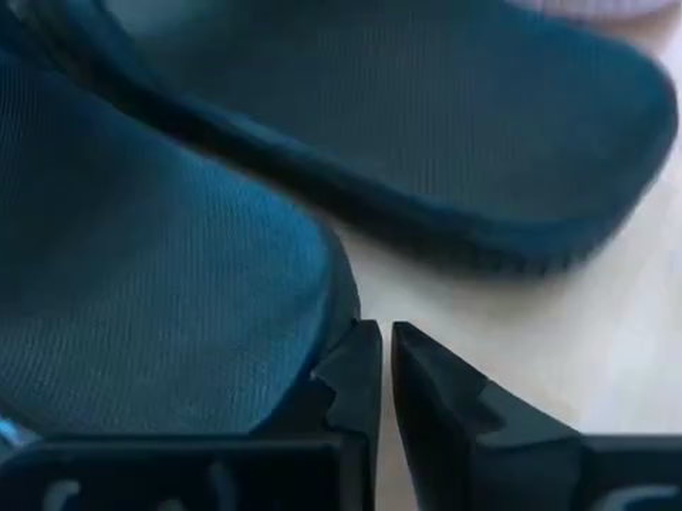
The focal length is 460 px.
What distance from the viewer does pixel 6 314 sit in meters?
0.11

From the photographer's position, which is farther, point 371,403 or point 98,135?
point 98,135

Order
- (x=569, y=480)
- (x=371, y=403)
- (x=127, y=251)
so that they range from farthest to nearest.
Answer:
(x=127, y=251) → (x=371, y=403) → (x=569, y=480)

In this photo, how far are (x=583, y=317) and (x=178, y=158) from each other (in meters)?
0.13

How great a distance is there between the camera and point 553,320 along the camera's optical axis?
0.459 feet

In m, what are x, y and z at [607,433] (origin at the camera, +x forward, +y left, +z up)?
(0.125, -0.073, -0.049)

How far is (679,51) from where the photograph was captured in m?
0.18

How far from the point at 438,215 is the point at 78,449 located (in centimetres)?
10.2

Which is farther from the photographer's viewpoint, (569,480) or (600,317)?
(600,317)

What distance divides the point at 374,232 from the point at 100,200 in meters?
0.08

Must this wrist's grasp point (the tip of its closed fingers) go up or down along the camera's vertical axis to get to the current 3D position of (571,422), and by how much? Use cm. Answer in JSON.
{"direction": "down", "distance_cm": 2.7}

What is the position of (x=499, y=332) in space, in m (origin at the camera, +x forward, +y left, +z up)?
(0.137, -0.047, -0.023)

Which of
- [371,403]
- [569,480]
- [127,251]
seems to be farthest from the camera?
[127,251]

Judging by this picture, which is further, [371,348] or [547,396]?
[547,396]

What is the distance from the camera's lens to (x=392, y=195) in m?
0.12

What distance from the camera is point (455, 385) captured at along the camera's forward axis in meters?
0.07

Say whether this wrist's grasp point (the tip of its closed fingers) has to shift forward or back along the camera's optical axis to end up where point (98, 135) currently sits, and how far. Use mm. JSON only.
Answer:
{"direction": "forward", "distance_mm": 27}

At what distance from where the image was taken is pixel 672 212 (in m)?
0.15

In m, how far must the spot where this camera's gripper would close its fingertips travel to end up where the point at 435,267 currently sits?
0.04

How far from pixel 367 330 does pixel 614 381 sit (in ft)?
0.28

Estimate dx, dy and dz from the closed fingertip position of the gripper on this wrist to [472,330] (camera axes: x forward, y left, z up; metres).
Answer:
(0.026, -0.028, -0.002)

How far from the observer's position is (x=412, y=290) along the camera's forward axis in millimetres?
139

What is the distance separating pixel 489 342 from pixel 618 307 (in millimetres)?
44

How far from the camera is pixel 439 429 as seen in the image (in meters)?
0.07

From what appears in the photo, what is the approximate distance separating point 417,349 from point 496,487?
37 mm

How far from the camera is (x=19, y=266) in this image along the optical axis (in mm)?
120

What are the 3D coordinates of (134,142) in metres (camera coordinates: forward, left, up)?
(0.135, 0.061, 0.033)
